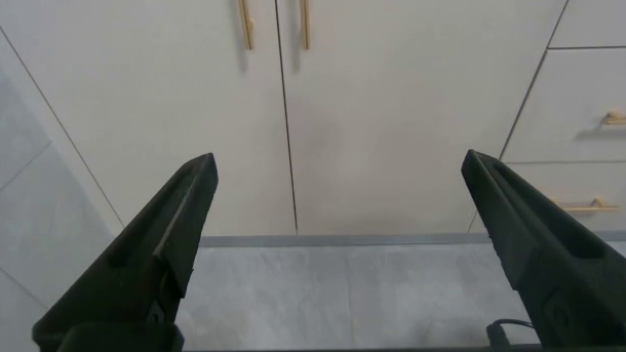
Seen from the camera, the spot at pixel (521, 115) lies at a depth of 567 millimetres.
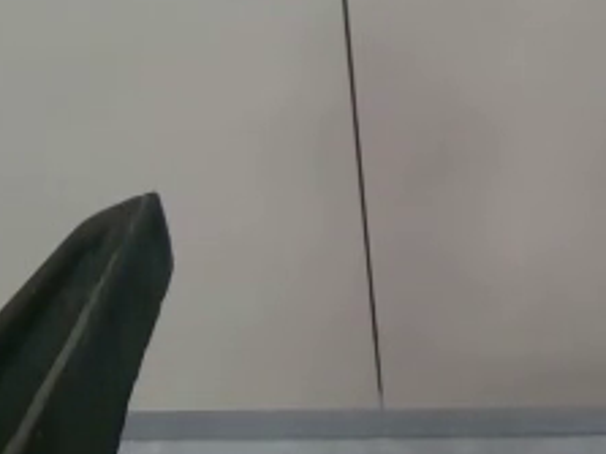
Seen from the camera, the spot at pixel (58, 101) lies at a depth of 604 millimetres.
